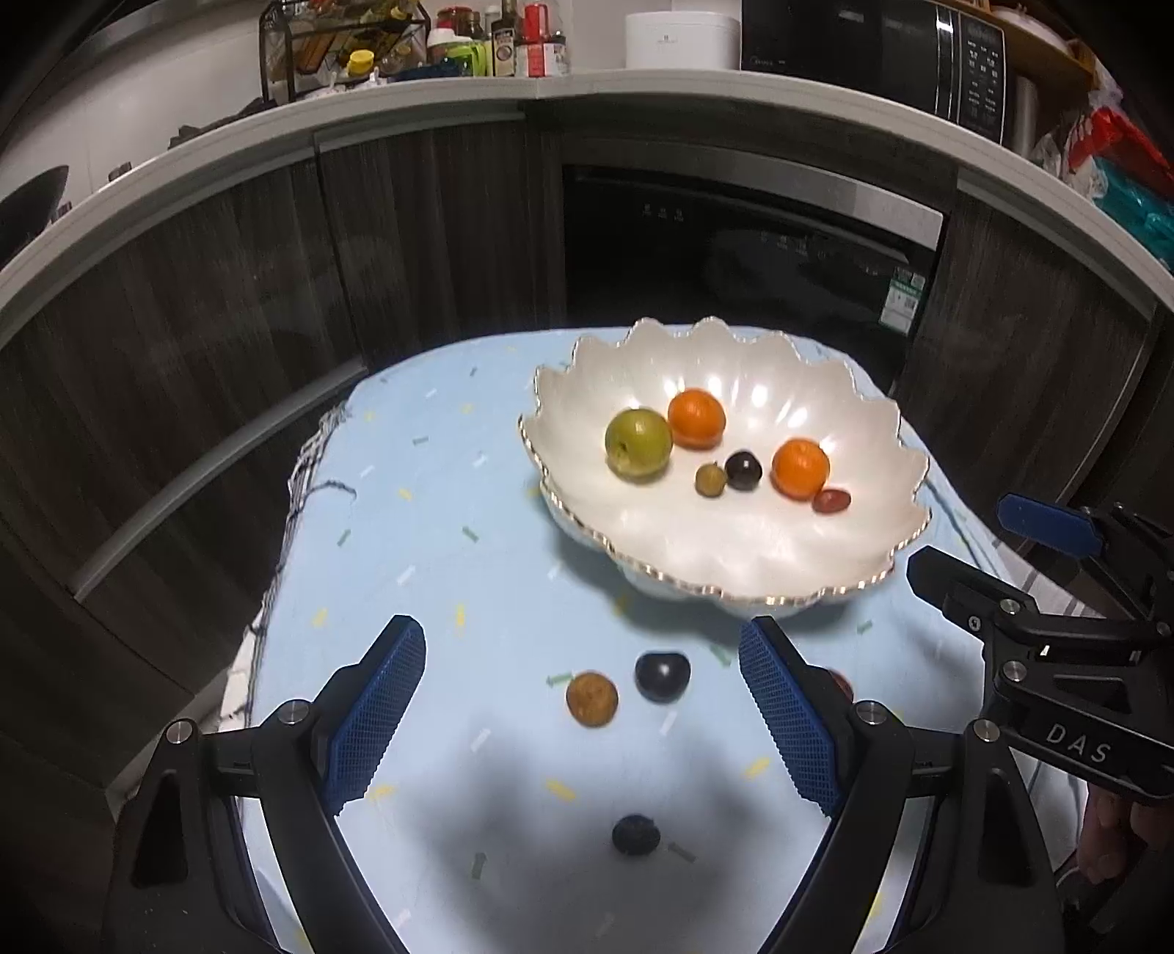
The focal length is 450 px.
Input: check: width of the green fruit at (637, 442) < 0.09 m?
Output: yes
